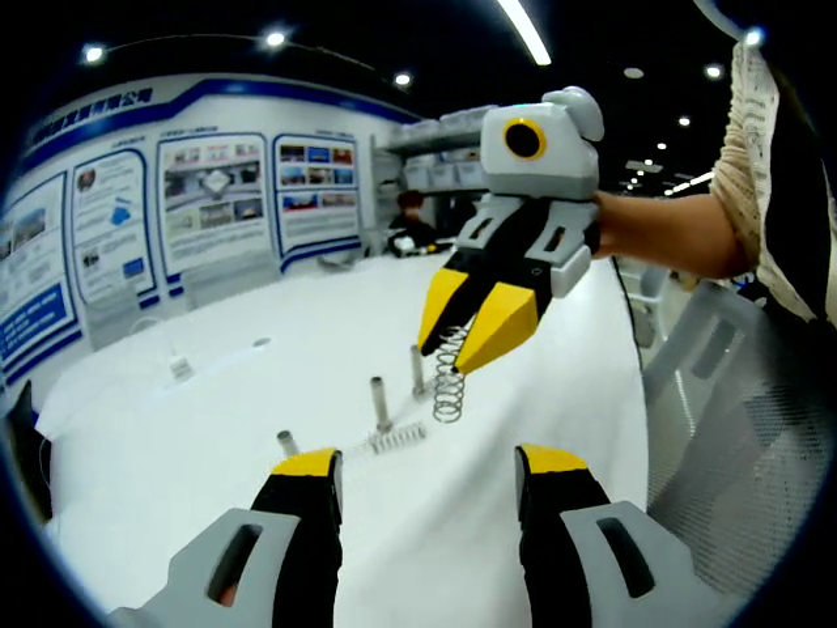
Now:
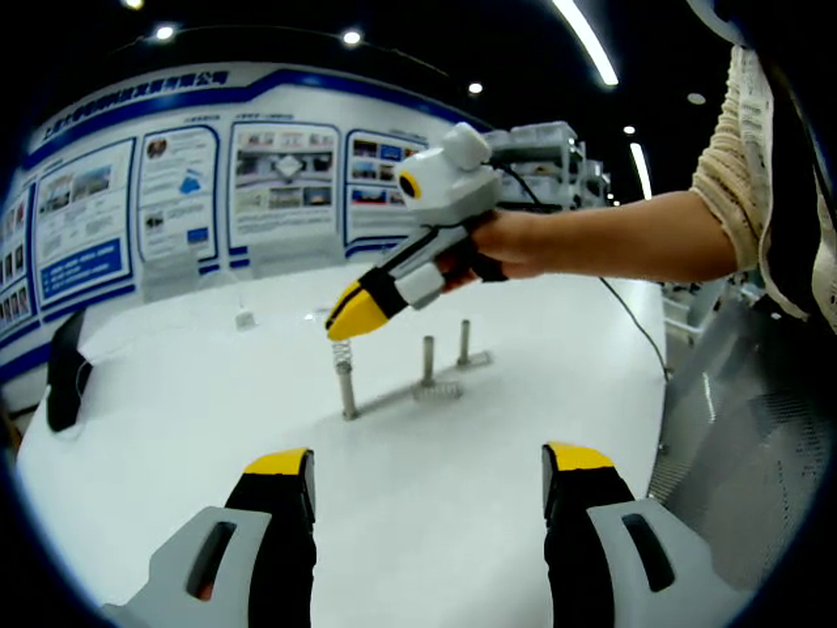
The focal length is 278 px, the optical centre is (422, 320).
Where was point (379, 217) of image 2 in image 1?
[313, 223]
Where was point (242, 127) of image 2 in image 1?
[168, 146]
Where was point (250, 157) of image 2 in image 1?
[178, 177]
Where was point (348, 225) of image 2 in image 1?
[282, 235]
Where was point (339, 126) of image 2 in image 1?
[264, 133]
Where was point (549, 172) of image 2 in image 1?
hidden
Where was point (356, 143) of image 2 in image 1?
[283, 148]
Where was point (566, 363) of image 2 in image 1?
[533, 369]
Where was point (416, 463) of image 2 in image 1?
[392, 533]
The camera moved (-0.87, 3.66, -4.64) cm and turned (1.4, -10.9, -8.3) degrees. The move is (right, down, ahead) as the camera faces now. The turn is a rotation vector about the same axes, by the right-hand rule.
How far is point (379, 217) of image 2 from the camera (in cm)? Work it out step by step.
Match in image 1: (313, 223)
Lens distortion: too large to triangulate
Depth by eye ≈ 243.5 cm
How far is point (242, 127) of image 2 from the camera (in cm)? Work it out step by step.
Match in image 1: (168, 146)
Lens distortion: too large to triangulate
Depth by eye ≈ 137.6 cm
